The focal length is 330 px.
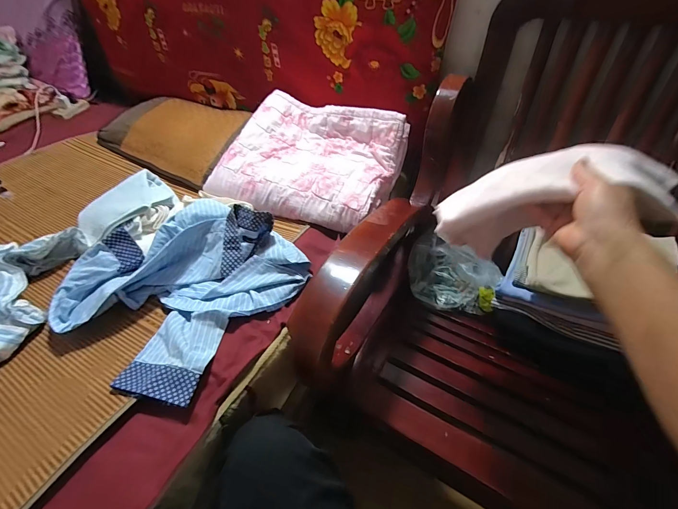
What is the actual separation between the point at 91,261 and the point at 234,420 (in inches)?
16.78

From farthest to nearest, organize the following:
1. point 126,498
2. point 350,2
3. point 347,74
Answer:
point 347,74 > point 350,2 > point 126,498

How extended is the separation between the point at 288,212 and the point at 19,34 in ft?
5.325

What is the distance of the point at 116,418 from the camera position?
452 millimetres

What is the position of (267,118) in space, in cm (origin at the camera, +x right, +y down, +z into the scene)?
(-19.5, -37.1, 88.9)

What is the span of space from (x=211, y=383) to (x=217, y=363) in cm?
3.1

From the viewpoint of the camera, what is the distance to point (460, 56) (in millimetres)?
778

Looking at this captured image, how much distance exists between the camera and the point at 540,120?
2.359 feet

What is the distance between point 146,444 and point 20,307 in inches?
13.87

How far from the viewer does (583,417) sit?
1.799ft

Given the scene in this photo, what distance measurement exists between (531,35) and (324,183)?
522 mm

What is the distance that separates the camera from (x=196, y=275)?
2.087 feet

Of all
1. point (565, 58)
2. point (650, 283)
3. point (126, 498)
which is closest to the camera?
point (650, 283)

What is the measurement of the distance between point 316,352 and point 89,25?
1.656m

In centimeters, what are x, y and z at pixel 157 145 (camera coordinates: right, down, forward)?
(-55.0, -32.9, 98.7)

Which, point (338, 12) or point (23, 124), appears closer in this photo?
point (338, 12)

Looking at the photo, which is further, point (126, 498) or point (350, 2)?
point (350, 2)

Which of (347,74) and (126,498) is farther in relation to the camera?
(347,74)

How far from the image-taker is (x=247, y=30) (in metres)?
0.904

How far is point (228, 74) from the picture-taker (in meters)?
1.052

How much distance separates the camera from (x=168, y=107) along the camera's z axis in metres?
1.105

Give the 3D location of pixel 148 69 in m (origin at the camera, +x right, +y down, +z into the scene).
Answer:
(-0.674, -0.656, 1.155)

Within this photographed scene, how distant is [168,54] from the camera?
3.545 feet
